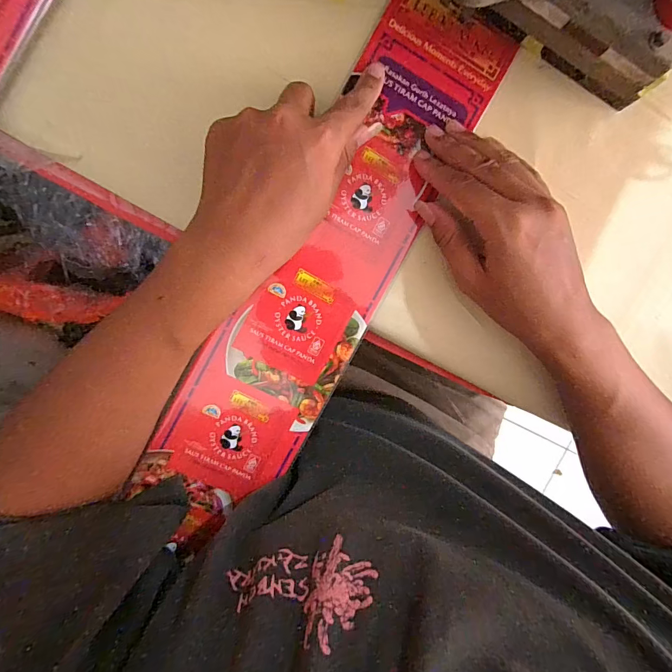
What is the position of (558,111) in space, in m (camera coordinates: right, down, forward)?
(0.180, -0.182, 0.294)

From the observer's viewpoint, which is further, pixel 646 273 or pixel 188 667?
pixel 646 273

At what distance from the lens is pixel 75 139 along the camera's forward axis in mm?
290

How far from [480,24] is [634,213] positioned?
19.7 centimetres

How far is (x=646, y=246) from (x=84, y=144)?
456 mm

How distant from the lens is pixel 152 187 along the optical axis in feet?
0.988

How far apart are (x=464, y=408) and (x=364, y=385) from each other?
13.6 cm

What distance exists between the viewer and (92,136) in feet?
0.956

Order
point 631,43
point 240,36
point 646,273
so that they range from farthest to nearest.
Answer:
point 646,273
point 240,36
point 631,43

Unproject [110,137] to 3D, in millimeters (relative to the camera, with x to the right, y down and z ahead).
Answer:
(-168, -150, 293)

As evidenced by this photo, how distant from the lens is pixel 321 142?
0.765 ft

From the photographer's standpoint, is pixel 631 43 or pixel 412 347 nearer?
pixel 631 43

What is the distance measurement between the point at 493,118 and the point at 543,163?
0.179 ft

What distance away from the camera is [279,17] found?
0.924 ft

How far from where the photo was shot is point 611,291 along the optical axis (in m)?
0.316

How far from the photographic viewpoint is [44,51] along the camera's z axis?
0.901ft

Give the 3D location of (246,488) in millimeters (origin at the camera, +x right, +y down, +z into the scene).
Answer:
(-71, 122, 328)

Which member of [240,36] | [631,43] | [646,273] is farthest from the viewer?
[646,273]

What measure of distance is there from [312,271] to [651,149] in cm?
29.9

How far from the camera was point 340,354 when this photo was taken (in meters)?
0.315

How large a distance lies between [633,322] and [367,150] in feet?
0.877

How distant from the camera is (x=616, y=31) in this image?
210 mm
